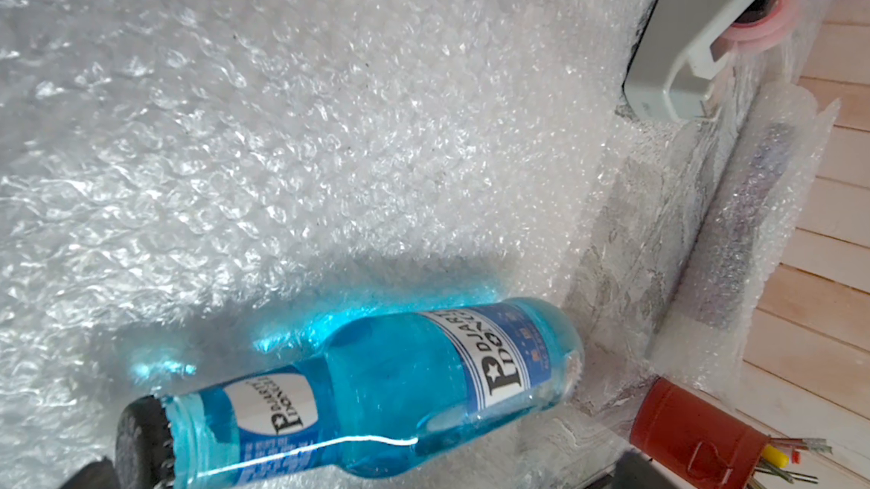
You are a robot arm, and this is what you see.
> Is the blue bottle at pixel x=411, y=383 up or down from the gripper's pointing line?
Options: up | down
down
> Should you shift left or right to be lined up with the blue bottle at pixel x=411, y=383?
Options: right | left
right
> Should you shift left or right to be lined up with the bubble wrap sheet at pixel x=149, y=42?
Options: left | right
left
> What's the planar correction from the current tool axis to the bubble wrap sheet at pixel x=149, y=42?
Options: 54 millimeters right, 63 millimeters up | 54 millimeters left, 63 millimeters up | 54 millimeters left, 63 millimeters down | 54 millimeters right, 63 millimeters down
54 millimeters left, 63 millimeters up
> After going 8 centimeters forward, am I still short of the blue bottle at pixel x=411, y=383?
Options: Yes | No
No
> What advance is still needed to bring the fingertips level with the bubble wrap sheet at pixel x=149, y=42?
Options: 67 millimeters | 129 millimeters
67 millimeters
